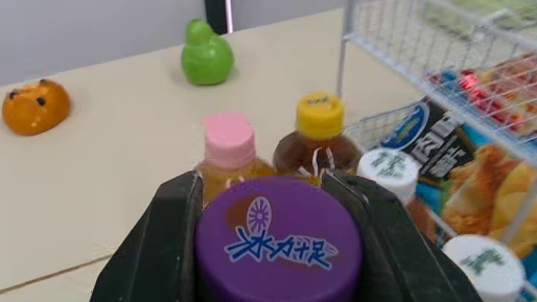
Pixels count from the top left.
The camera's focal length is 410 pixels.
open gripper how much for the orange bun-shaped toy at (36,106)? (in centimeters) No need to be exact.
about 8 cm
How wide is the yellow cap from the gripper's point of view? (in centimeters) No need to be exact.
about 3 cm
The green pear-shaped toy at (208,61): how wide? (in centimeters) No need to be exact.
about 7 cm
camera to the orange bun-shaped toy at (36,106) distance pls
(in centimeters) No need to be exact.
about 51 cm
